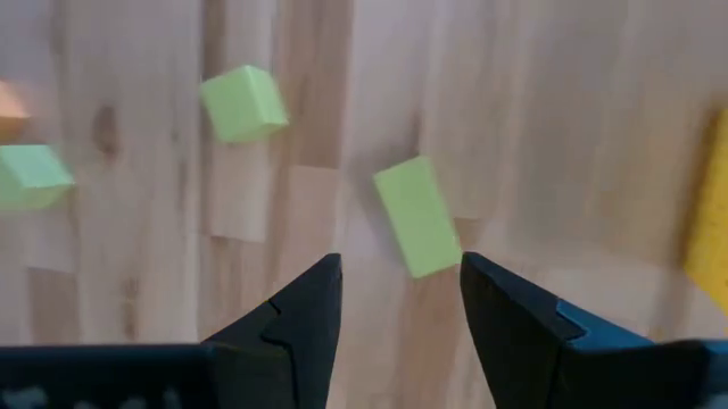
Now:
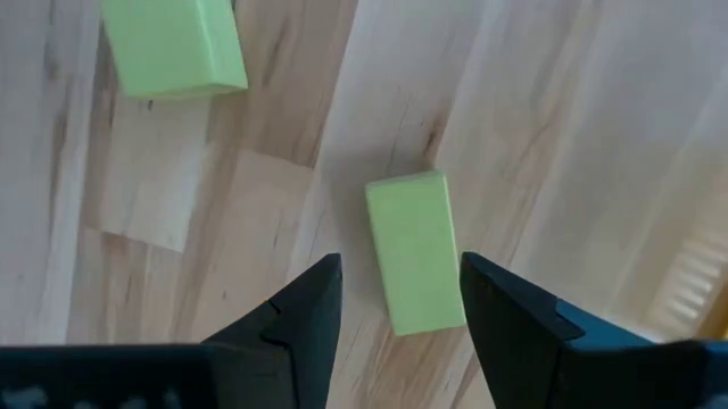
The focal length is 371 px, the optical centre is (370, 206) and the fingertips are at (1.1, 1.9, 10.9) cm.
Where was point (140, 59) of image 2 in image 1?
[225, 117]
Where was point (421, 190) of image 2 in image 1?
[411, 169]
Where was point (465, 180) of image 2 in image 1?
[446, 158]
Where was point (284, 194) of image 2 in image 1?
[322, 192]
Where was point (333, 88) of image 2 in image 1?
[343, 112]
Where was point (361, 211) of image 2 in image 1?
[375, 195]
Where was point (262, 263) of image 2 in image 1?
[315, 242]
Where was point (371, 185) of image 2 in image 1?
[377, 175]
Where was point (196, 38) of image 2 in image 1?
[253, 99]
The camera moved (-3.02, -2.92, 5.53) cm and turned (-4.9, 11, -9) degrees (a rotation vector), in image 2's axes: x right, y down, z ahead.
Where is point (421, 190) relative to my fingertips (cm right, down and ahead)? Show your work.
In image 1: (411, 169)
Lens distortion: small
With the camera's turn undone = (411, 169) rotated by (4.9, -11, 9) degrees = (348, 138)
Disparity in x = 348 − 421 = -73 px
Pixels from centre = 348 − 370 = -22 px
Depth = (focal length × move right − pixels from centre × move ahead) ÷ disparity = (371 × (-3.02) − (-22) × 5.53) ÷ (-73) = (-1120.42 − (-121.66)) ÷ (-73) = -998.76 ÷ (-73) = 13.7 cm
Right of the camera = (x − centre x) × depth ÷ focal length = (421 − 370) × 13.7 ÷ 371 = 1.9 cm
Down from the camera = (y − centre y) × depth ÷ focal length = (190 − 206) × 13.7 ÷ 371 = -0.6 cm
From the fingertips = (right, down, depth) − fingertips = (1.9, -0.6, 13.7) − (1.1, 1.9, 10.9) = (0.8, -2.5, 2.8) cm
Between the fingers? no
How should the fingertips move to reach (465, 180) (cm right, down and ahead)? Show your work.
In image 1: (446, 158)
Lens distortion: small
With the camera's turn undone = (446, 158) rotated by (4.9, -11, 9) degrees = (383, 134)
Disparity in x = 383 − 465 = -82 px
Pixels from centre = 383 − 370 = 13 px
Depth = (focal length × move right − pixels from centre × move ahead) ÷ disparity = (371 × (-3.02) − 13 × 5.53) ÷ (-82) = (-1120.42 − 71.89) ÷ (-82) = -1192.31 ÷ (-82) = 14.5 cm
Right of the camera = (x − centre x) × depth ÷ focal length = (465 − 370) × 14.5 ÷ 371 = 3.7 cm
Down from the camera = (y − centre y) × depth ÷ focal length = (180 − 206) × 14.5 ÷ 371 = -1.0 cm
From the fingertips = (right, down, depth) − fingertips = (3.7, -1.0, 14.5) − (1.1, 1.9, 10.9) = (2.6, -2.9, 3.6) cm
Between the fingers? no
